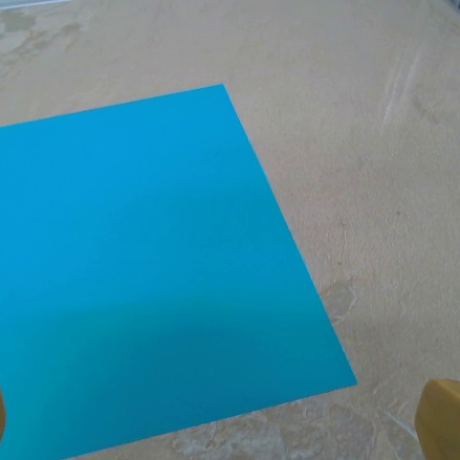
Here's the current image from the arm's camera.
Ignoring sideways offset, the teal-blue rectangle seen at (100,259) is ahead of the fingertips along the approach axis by 9.5 cm.
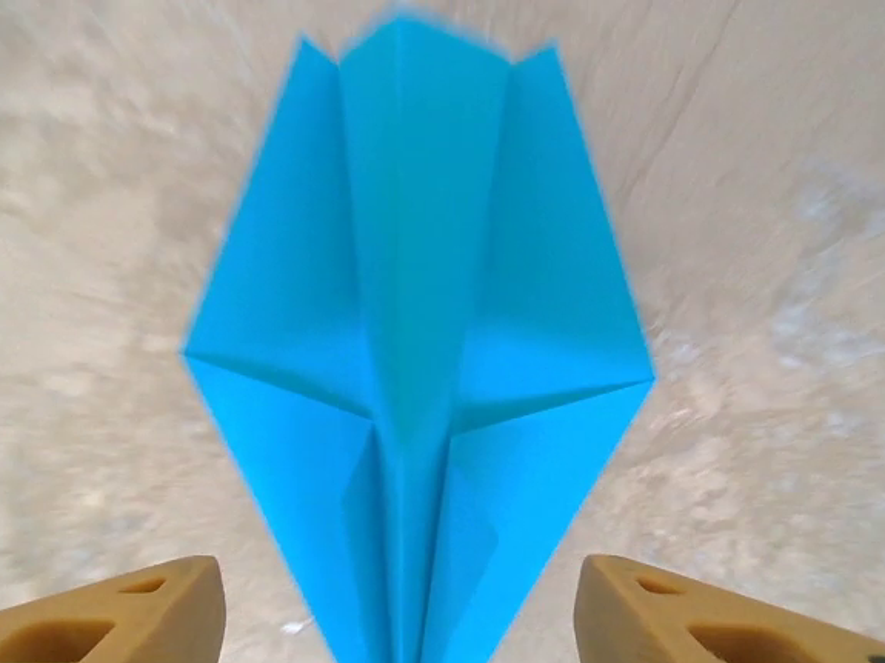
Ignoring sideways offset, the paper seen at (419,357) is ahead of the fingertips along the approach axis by 7.7 cm.
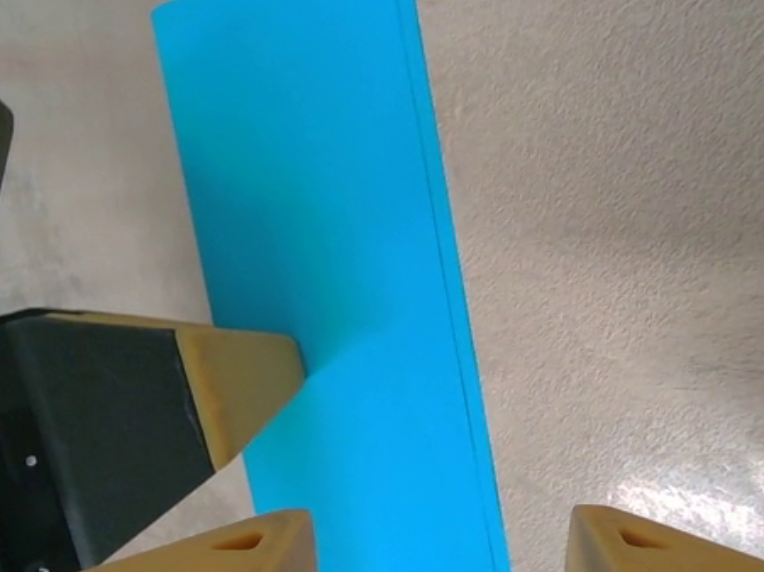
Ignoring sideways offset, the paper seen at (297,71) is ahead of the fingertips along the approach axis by 11.2 cm.
